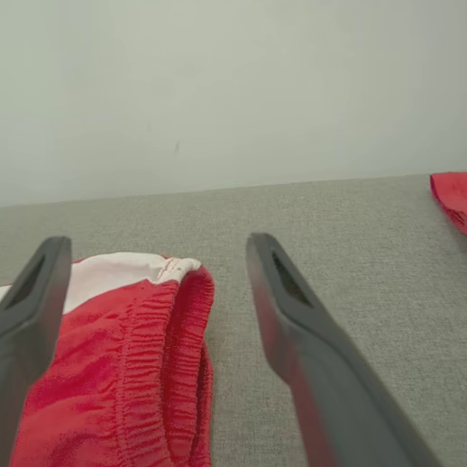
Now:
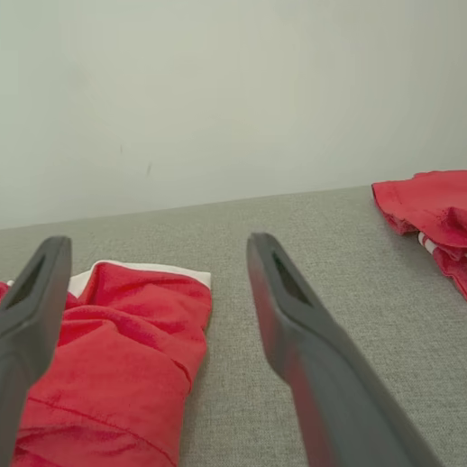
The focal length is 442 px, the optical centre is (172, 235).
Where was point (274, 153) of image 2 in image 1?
[314, 135]
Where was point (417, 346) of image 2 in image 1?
out of view
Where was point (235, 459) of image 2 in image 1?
out of view
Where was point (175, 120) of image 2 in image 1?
[208, 95]
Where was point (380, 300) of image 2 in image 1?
[449, 311]
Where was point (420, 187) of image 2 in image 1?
out of view
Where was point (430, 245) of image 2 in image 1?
out of view
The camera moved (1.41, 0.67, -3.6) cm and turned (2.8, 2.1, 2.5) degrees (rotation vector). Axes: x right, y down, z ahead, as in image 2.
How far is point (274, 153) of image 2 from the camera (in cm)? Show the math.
Match in image 1: (314, 135)
Lens distortion: small
With the camera's turn undone = (314, 135) rotated by (-2.8, -2.1, -2.5) degrees = (291, 153)
Shift in x = 291 - 274 = 17 px
Pixels from centre = 291 - 172 = 119 px
Depth = (focal length · move right - pixels from centre · move ahead) / shift = (442 · 1.41 - 119 · (-3.6)) / 17 = (623.22 - (-428.4)) / 17 = 1051.62 / 17 = 61.9 cm
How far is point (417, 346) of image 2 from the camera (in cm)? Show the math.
Match in image 1: out of view, so can't triangulate
Depth ≈ 25.3 cm
